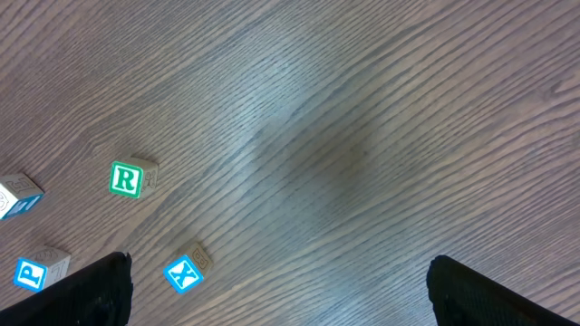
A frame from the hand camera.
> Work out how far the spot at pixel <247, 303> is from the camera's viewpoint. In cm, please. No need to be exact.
roughly 31 centimetres
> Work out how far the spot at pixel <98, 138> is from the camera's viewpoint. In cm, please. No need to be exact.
roughly 30 centimetres
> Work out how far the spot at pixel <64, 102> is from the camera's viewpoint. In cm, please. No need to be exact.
roughly 29 centimetres
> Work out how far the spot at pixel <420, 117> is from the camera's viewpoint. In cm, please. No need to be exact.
roughly 28 centimetres
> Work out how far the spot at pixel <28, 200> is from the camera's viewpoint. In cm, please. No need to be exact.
roughly 29 centimetres
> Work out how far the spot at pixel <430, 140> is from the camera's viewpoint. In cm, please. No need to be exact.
roughly 28 centimetres
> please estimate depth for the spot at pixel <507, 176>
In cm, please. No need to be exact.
roughly 28 centimetres
